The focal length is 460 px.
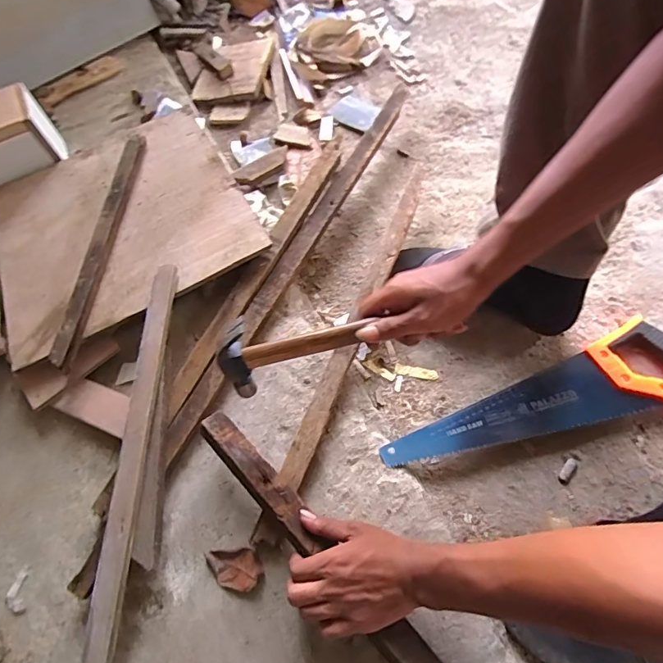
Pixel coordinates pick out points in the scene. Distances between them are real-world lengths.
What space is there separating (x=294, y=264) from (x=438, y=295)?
300 mm

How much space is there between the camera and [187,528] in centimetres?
53.5

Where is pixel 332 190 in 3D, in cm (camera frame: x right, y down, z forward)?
(0.1, -22.0, 73.3)

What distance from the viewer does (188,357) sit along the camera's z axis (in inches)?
24.09

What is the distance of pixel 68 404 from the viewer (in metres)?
0.60

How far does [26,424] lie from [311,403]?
39.0cm

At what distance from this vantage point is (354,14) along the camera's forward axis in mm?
1051

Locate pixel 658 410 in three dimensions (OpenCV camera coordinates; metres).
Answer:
(0.411, 0.100, 0.588)

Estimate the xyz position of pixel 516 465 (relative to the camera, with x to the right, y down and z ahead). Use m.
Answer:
(0.228, 0.167, 0.569)

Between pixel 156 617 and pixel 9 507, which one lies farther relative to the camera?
pixel 9 507

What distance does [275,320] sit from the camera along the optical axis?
0.66m

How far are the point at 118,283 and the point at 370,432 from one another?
16.07 inches

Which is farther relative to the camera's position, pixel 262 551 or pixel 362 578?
pixel 262 551

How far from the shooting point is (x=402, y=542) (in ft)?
1.42

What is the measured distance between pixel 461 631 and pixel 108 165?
0.83m

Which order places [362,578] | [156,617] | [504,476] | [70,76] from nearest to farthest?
[362,578]
[156,617]
[504,476]
[70,76]

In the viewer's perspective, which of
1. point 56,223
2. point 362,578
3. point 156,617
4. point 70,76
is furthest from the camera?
point 70,76

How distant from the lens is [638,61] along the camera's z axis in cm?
35.2

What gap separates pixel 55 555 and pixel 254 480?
26.8 centimetres

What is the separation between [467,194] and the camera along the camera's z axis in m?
0.79

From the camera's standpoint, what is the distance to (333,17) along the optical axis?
1.04 m

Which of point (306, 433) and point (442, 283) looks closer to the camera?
point (442, 283)

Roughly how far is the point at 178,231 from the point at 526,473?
22.85 inches
